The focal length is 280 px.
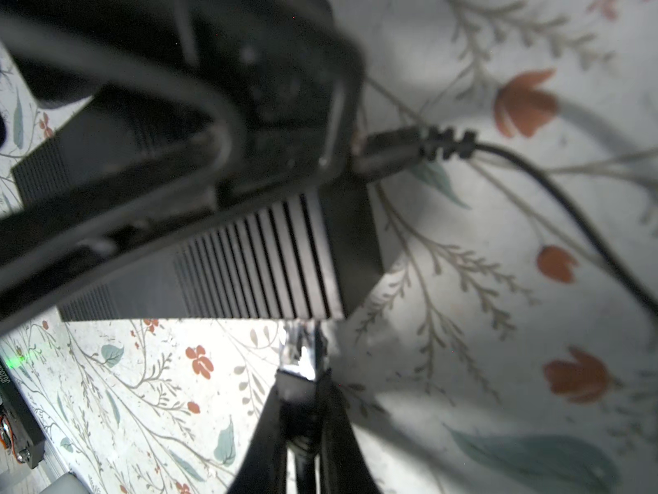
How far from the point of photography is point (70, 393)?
208 millimetres

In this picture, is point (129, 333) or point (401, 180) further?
point (129, 333)

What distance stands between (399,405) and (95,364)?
20.1 centimetres

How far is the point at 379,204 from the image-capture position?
7.5 centimetres

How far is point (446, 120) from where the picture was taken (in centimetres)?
6.4

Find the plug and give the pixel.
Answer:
(300, 353)

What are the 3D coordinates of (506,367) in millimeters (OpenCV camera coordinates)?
(43, 27, 72)

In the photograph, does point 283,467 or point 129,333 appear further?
point 129,333

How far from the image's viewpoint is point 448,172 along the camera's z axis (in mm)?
67

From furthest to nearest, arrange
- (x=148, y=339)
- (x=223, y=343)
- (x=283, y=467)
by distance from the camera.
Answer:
(x=148, y=339), (x=223, y=343), (x=283, y=467)

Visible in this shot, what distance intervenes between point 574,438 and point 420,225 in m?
0.057

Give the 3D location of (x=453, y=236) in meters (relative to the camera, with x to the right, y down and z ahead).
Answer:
(0.030, -0.002, 0.069)

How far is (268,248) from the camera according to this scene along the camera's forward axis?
6.0 centimetres

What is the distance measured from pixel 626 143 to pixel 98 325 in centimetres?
23.0

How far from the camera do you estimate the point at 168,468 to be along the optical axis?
6.35 inches

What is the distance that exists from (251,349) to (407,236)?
73 millimetres

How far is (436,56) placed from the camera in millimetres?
62

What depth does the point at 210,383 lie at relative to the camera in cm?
12.4
